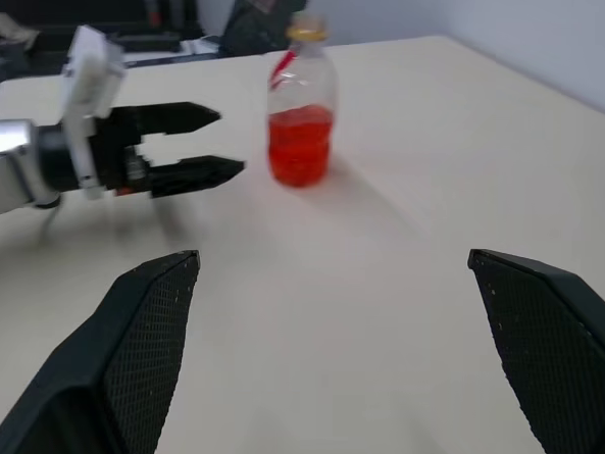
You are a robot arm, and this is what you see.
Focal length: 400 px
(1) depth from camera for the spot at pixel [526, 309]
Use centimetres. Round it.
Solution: 8
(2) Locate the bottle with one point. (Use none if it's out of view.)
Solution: [302, 102]
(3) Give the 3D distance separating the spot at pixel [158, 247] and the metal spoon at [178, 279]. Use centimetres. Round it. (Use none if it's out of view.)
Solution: none
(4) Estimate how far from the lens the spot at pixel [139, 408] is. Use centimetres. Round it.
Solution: 7
